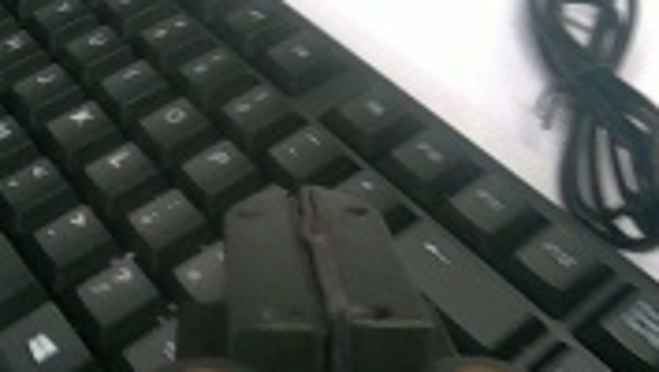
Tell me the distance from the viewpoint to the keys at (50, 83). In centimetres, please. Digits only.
20.6

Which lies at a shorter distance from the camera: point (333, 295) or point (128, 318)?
point (333, 295)

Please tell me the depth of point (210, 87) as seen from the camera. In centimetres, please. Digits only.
20.7

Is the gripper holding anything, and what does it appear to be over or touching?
The gripper's jaws appear closed with no clear object between them, and they are over or touching the keyboard.

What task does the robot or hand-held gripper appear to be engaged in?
Possibly pressing keyboard keys

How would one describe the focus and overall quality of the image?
The image is blurry and of low resolution, so the markings on many of the keys are difficult to read.

